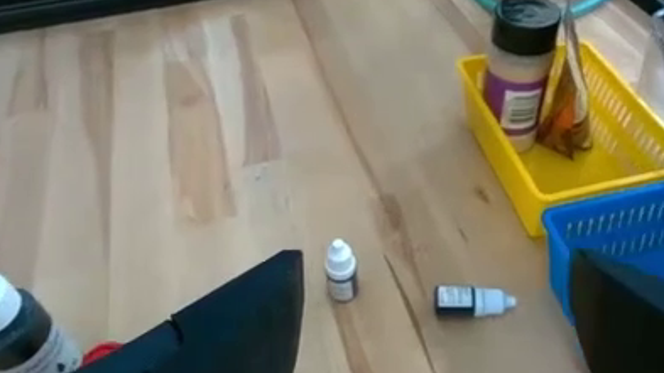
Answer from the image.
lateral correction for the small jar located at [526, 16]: Right: 7 cm.
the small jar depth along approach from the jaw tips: 29 cm.
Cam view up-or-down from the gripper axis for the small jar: Up.
